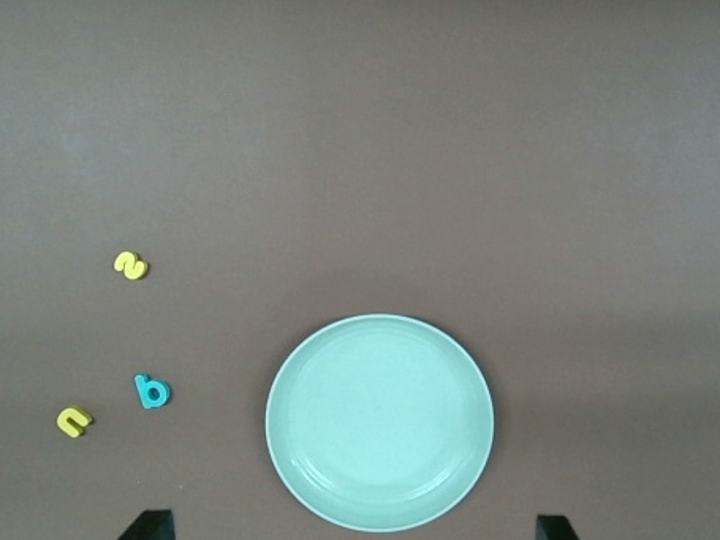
[request] Do you know how wide the blue plate is in centimeters?
[reply] The true width of the blue plate is 19.8 centimetres.
